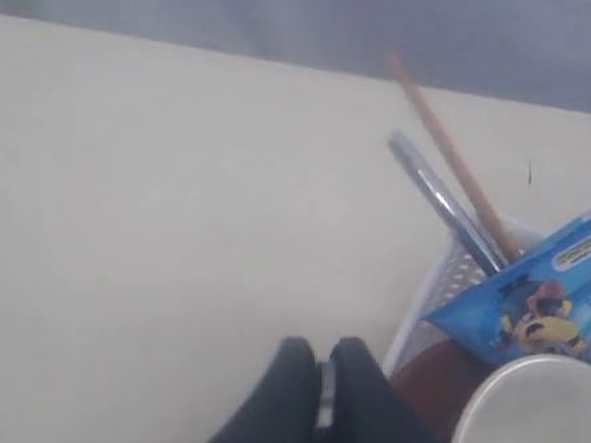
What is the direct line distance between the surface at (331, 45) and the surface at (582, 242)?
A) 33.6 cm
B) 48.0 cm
B
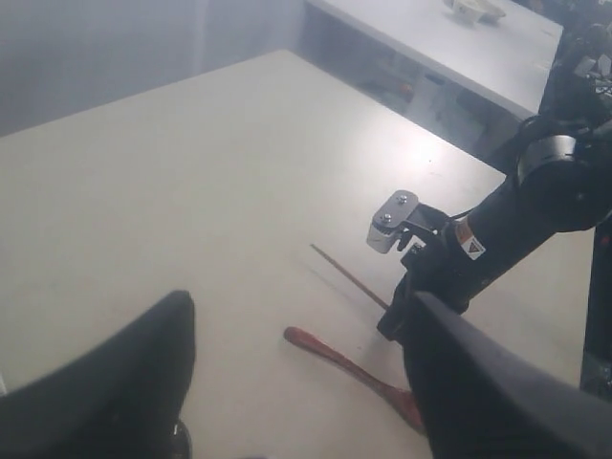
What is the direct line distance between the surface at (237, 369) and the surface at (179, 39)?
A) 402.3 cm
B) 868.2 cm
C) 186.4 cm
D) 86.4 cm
D
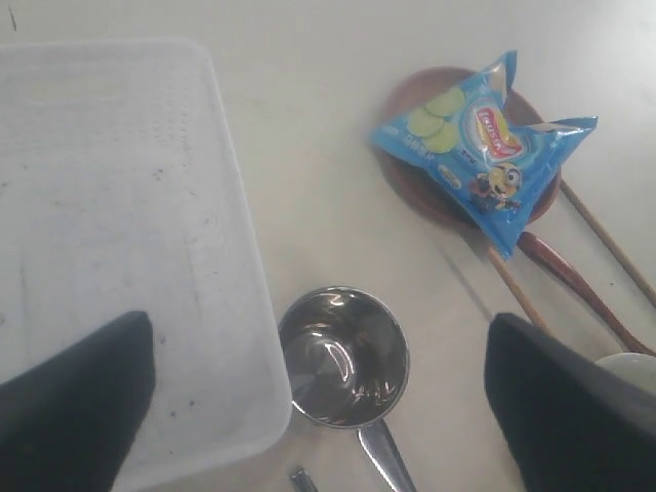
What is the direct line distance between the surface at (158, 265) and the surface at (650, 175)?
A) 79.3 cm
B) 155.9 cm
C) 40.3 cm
C
